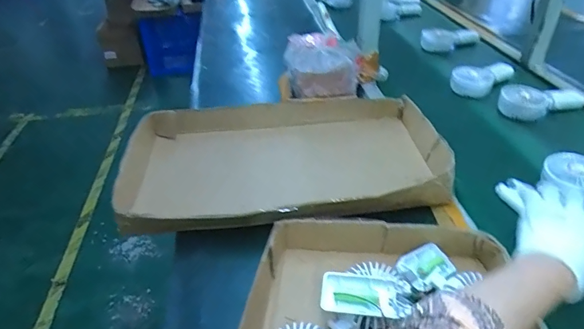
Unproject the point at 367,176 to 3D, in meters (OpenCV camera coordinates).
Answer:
(0.167, 0.026, 0.889)

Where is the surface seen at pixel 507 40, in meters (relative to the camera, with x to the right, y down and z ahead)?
(0.678, -0.388, 1.267)

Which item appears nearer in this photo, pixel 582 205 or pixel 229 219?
pixel 582 205

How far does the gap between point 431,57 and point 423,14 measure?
0.341 metres

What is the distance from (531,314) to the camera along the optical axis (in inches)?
14.68

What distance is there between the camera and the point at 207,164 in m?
0.790

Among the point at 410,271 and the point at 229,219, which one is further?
the point at 229,219

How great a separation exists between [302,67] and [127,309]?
101.4 cm

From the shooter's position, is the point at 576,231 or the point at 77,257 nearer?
the point at 576,231

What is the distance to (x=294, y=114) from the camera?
0.876m

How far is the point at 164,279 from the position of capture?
4.625 feet

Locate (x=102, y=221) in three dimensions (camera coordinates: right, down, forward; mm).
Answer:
(-757, 227, 1608)

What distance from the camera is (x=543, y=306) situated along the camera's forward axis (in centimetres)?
38.0

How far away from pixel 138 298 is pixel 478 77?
1.228m

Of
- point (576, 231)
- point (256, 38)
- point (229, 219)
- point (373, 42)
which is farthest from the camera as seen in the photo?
point (256, 38)

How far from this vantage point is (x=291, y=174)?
2.890ft

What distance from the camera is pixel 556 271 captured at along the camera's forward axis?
39.0 cm

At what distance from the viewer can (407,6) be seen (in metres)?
1.396

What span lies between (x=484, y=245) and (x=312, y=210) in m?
0.226

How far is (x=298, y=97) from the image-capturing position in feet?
2.764

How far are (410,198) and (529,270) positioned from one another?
21.9 cm

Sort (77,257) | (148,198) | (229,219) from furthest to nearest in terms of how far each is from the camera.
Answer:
1. (77,257)
2. (148,198)
3. (229,219)

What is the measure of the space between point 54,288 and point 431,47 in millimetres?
1429
